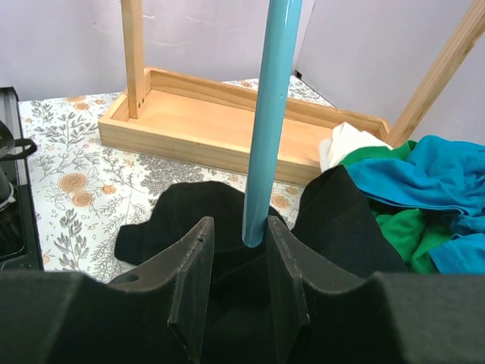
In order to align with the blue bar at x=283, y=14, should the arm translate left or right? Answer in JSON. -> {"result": "right"}
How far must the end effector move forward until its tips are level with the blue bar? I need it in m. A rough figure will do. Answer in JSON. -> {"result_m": 0.03}
